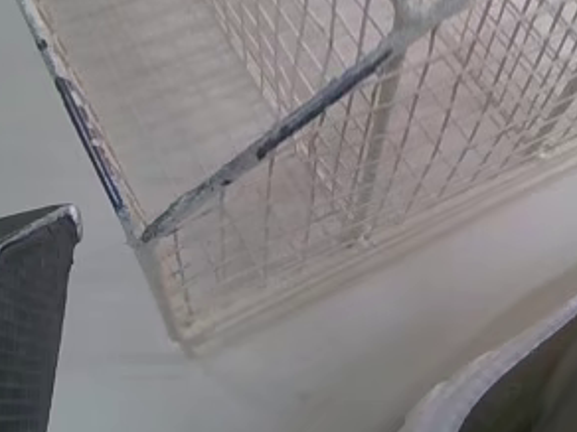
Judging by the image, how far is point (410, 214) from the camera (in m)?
0.276

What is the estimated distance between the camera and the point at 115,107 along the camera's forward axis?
30.1 cm

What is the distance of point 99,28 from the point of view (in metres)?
0.318

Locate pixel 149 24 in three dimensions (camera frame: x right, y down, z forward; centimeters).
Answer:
(-5.9, -8.2, 31.9)

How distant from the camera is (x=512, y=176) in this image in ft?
0.918

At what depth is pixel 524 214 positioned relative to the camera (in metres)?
0.275

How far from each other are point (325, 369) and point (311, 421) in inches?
0.69

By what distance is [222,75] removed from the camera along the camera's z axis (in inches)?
12.09

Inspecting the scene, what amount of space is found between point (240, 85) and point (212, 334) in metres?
0.103

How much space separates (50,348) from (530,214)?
8.56 inches

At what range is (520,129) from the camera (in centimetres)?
28.3

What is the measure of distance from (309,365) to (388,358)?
27 millimetres

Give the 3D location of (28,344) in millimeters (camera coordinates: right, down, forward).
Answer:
(-28, 14, 83)

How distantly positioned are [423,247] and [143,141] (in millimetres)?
114

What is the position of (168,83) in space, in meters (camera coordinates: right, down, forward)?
(-0.049, -0.054, 0.307)

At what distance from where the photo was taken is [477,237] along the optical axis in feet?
0.893

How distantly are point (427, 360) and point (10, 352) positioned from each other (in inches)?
7.76

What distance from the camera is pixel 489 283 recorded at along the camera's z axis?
0.267 metres
